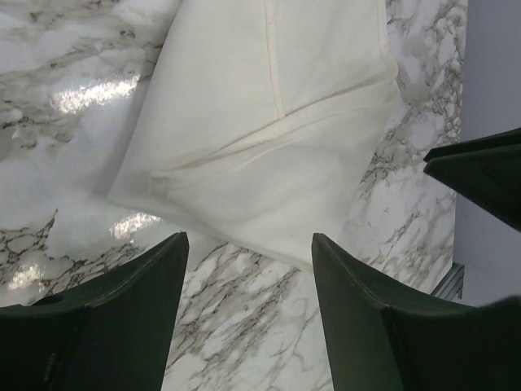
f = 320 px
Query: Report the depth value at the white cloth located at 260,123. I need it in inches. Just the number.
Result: 10.0
